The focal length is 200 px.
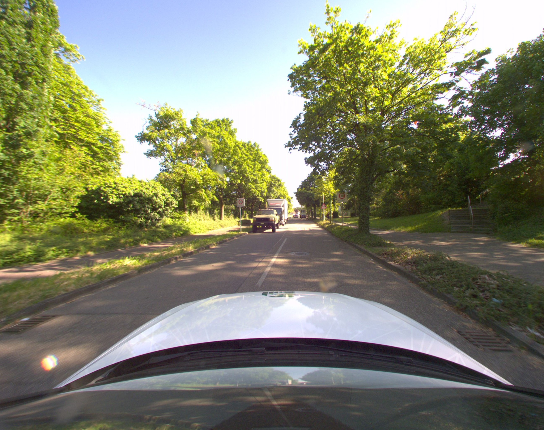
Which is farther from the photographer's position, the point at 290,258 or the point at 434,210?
the point at 434,210

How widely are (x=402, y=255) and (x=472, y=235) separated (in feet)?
28.5

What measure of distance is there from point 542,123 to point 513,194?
14.2 m

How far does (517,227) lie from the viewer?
10639 millimetres

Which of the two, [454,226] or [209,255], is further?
[454,226]

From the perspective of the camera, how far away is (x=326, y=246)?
31.9 feet

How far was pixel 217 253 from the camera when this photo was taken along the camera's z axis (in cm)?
835

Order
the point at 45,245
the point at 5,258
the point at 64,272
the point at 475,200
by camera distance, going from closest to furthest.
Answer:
the point at 64,272, the point at 5,258, the point at 45,245, the point at 475,200

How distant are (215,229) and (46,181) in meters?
11.9

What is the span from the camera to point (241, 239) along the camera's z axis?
13.1 metres

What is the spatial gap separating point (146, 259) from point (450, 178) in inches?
928

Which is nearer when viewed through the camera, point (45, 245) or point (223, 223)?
point (45, 245)

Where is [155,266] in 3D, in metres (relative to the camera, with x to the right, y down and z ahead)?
(-3.70, 1.59, 6.25)

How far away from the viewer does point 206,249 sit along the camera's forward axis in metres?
9.43

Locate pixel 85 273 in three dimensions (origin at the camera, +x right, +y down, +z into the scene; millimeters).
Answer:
(-4964, 1523, 5309)

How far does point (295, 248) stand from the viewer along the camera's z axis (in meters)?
9.04

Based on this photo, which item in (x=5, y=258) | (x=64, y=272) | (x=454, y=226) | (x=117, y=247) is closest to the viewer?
(x=64, y=272)

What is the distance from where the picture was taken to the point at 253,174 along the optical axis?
2541 cm

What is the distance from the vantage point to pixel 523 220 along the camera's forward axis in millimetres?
10762

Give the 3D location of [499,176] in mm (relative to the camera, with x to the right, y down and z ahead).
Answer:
(11892, -1959, 10827)

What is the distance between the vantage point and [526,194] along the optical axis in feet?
42.2

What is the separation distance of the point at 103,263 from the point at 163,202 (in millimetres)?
8006

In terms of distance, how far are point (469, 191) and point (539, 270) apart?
1687 centimetres
